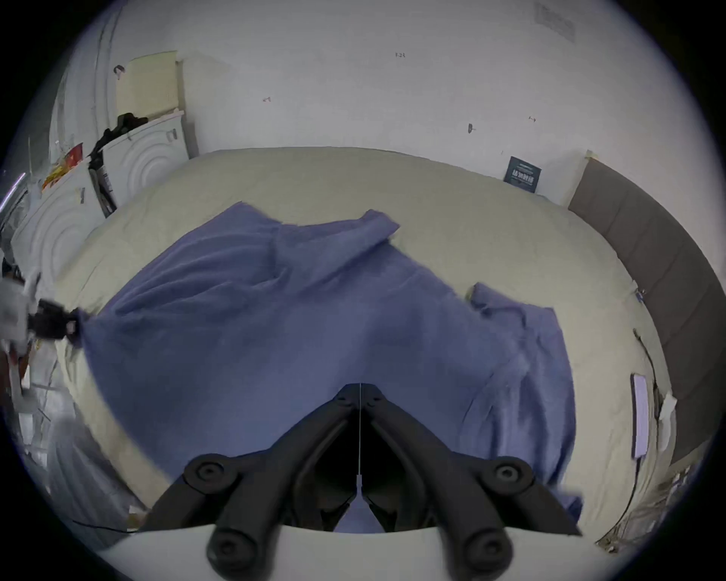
> The spot at <496, 439> nearer to the lens than the spot at <193, 298>?
A. No
B. Yes
B
> The spot at <252, 230> nearer to the lens than the spot at <230, 269>?
A. No
B. Yes
A
> The spot at <451, 233> nearer to the lens than the spot at <258, 466>?
A. Yes
B. No
B
> The spot at <434, 204> — depth?
A. 16 in
B. 9 in
C. 30 in
D. 57 in
A
